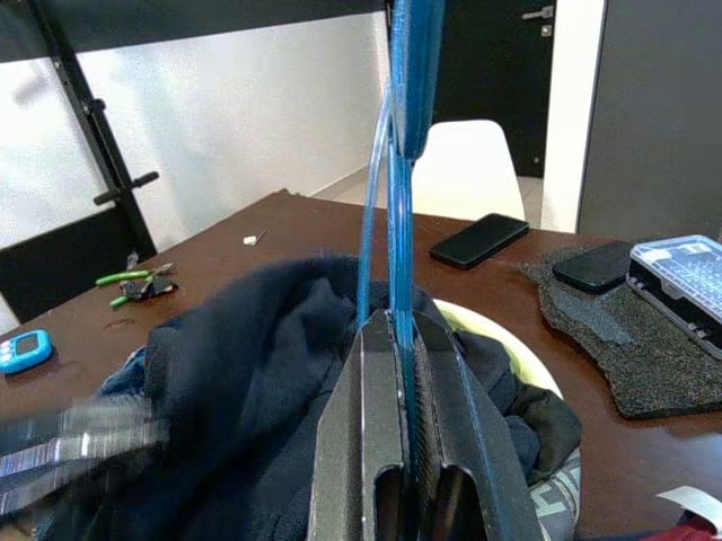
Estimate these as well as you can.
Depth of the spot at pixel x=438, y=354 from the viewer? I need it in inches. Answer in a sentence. The camera is 3.3 in from the spot at pixel x=438, y=354.
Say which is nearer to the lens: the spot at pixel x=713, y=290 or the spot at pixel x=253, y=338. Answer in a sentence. The spot at pixel x=253, y=338 is nearer the lens.
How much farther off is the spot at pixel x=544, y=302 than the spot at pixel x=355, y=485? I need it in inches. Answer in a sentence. That's about 17.8 in.
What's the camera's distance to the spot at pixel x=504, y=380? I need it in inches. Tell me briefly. Maybe 11.7 in.
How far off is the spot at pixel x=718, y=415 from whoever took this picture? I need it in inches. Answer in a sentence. It's about 13.9 in away.
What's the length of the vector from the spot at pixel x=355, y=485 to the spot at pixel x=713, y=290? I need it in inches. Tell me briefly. Straight line: 19.4 in.
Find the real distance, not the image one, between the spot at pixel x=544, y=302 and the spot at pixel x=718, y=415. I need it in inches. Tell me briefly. About 7.6 in, straight-line.
